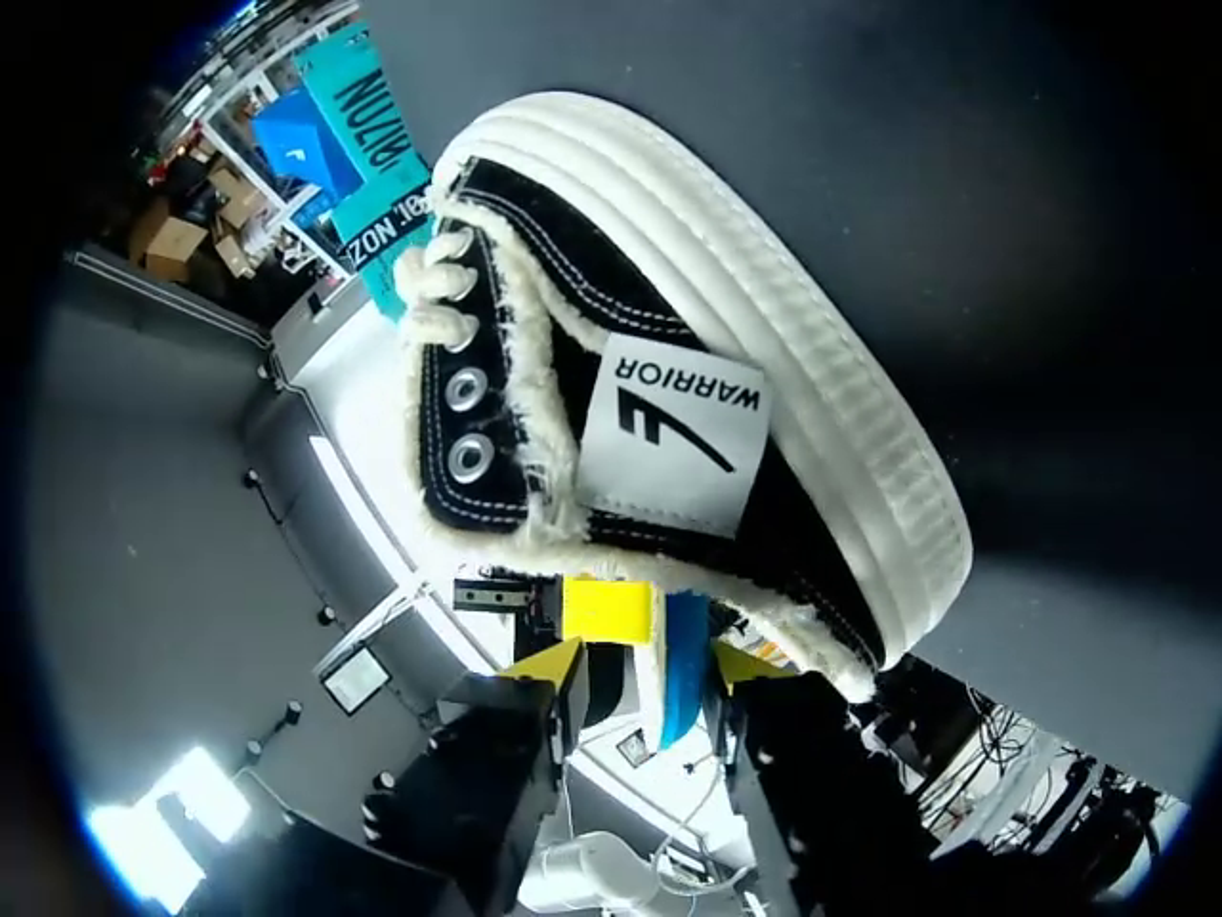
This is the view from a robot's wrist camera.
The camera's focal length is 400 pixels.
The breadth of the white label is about 1.5 in.
